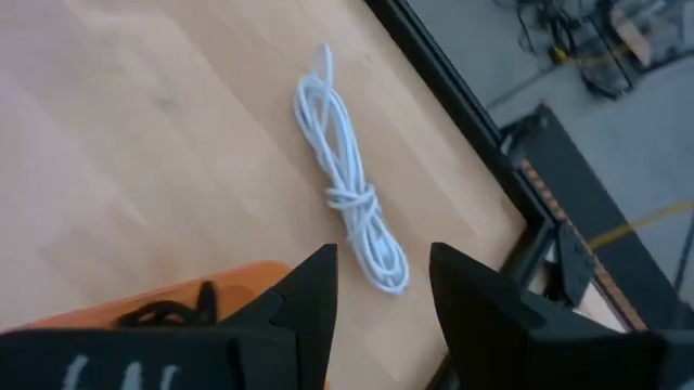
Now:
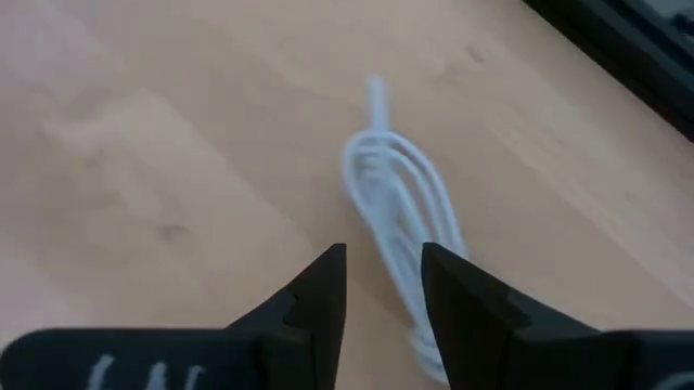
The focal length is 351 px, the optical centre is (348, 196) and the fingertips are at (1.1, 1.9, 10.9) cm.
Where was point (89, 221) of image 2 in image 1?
[95, 81]
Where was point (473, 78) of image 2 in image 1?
[366, 70]
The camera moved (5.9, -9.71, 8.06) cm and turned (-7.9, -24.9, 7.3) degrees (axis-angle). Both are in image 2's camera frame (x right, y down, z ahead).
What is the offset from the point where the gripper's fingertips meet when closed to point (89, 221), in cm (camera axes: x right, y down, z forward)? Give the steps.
Match in image 1: (95, 81)
Lens distortion: small
With the camera's turn undone = (95, 81) rotated by (7.9, 24.9, -7.3) degrees = (262, 72)
Shift in x = 262 - 89 = 173 px
Pixels from centre = 262 - 348 = -86 px
Depth = (focal length * move right - pixels from centre * move ahead) / shift = (351 * 5.9 - (-86) * 8.06) / 173 = (2070.9 - (-693.16)) / 173 = 2764.06 / 173 = 16.0 cm
Right of the camera = (x - centre x) * depth / focal length = (89 - 348) * 16.0 / 351 = -11.8 cm
Down from the camera = (y - centre y) * depth / focal length = (221 - 196) * 16.0 / 351 = 1.1 cm
Offset = (right, down, depth) - fingertips = (-11.8, 1.1, 16.0) - (1.1, 1.9, 10.9) = (-12.9, -0.8, 5.1) cm
Would closing now pinch that exact spot? no
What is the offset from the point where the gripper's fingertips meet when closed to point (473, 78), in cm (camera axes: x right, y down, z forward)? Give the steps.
Match in image 1: (366, 70)
Lens distortion: small
With the camera's turn undone = (366, 70) rotated by (7.9, 24.9, -7.3) degrees = (516, -21)
Shift in y = -21 - 78 = -99 px
Pixels from centre = -21 - 196 = -217 px
Depth = (focal length * move down - pixels from centre * move ahead) / shift = (351 * (-9.71) - (-217) * 8.06) / (-99) = (-3408.21 - (-1749.02)) / (-99) = -1659.19 / (-99) = 16.8 cm
Right of the camera = (x - centre x) * depth / focal length = (473 - 348) * 16.8 / 351 = 6.0 cm
Down from the camera = (y - centre y) * depth / focal length = (78 - 196) * 16.8 / 351 = -5.6 cm
Offset = (right, down, depth) - fingertips = (6.0, -5.6, 16.8) - (1.1, 1.9, 10.9) = (4.9, -7.5, 5.9) cm
Would closing now pinch that exact spot? no
